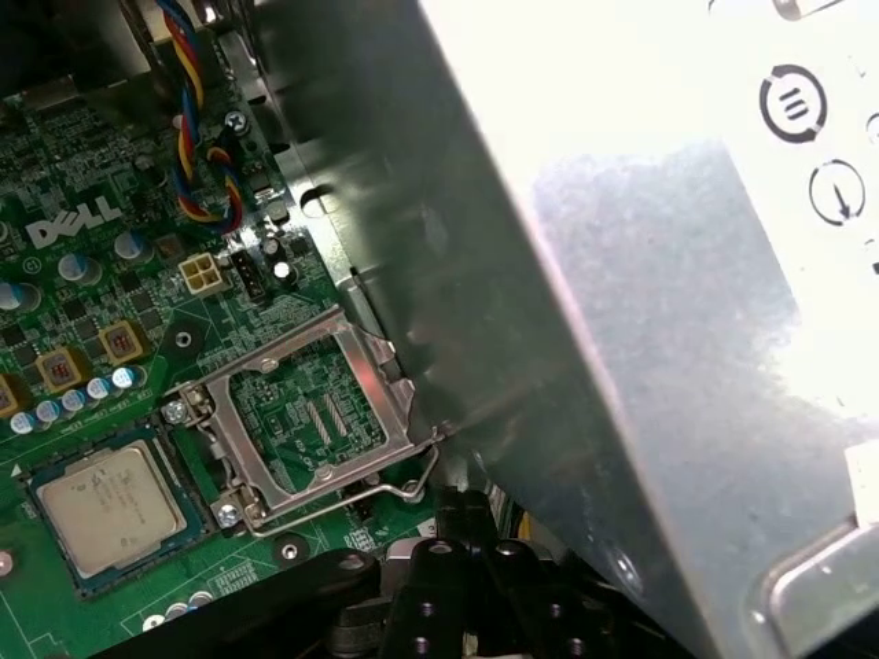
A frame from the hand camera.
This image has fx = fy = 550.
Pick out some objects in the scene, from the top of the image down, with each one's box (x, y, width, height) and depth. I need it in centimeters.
multicolored twisted cable: [157, 0, 86, 233]; 9.8 cm
silver metal computer case: [210, 0, 669, 658]; 4.2 cm
green motherboard: [0, 52, 433, 607]; 16.5 cm
metal CPU socket bracket: [169, 306, 269, 225]; 16.5 cm

